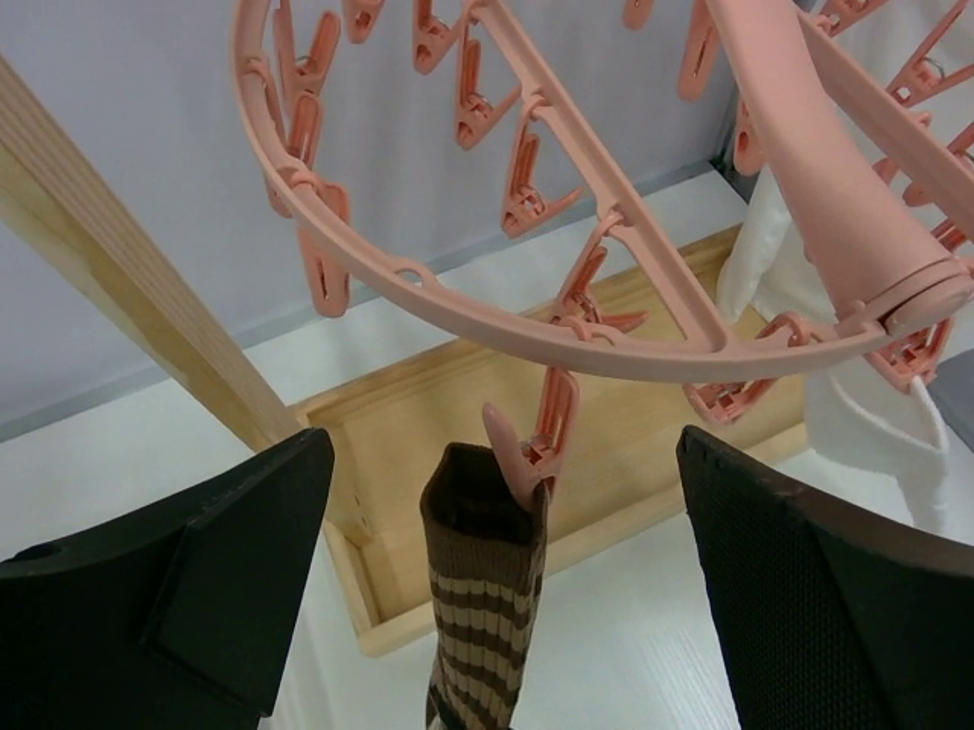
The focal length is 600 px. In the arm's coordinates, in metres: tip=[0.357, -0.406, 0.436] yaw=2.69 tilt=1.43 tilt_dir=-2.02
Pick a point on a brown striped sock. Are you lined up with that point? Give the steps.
Brown striped sock: pixel (484, 601)
Where the gripper would land if lowered straight down: (518, 646)
Gap right in the image ≈ -0.009 m
Gap up in the image ≈ -0.020 m (measured parallel to the ground, though from here the point appears above the landing spot)
Image right, in the arm's axes = (cos(yaw), sin(yaw)) = (cos(2.69), sin(2.69)) = (-0.900, 0.436)
Image up, in the arm's axes = (-sin(yaw), cos(yaw)) = (-0.436, -0.900)
Move = gap right × image right + gap up × image up = -0.009 × (-0.900, 0.436) + (-0.020) × (-0.436, -0.900) = (0.017, 0.014) m
New position = tip + move = (0.357, -0.406) + (0.017, 0.014) = (0.374, -0.392) m
Distance to move = √(0.017² + 0.014²) = 0.022 m
Lined up (within 0.02 m)? 0.022 ≥ 0.02, so no
